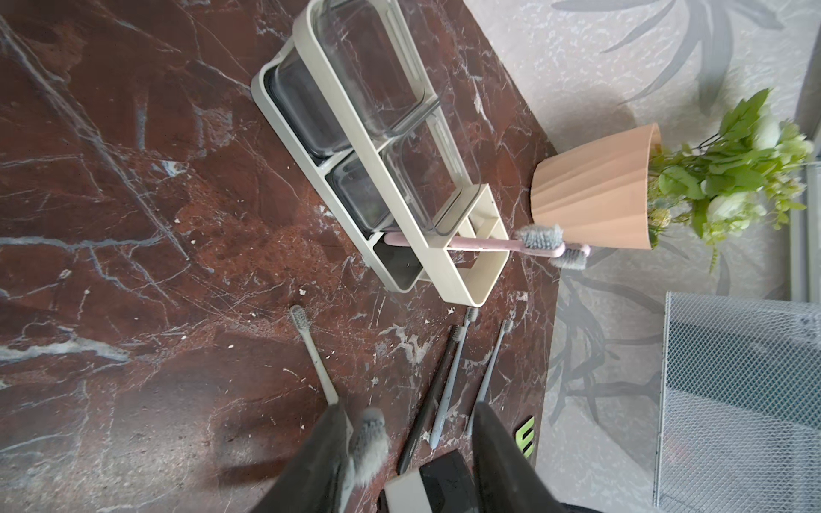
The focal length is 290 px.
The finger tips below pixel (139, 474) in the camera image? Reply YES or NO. NO.
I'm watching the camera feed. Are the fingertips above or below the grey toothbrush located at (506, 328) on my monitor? Below.
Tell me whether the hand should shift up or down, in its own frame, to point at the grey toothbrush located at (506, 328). Down.
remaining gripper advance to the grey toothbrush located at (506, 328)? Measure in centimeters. About 33 cm.
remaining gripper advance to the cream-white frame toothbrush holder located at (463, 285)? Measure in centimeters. About 13 cm.
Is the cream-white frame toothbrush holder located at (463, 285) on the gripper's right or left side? Right.
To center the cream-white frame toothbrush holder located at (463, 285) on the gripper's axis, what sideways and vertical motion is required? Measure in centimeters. Right: 4 cm / down: 4 cm.
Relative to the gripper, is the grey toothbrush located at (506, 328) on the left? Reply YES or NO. NO.
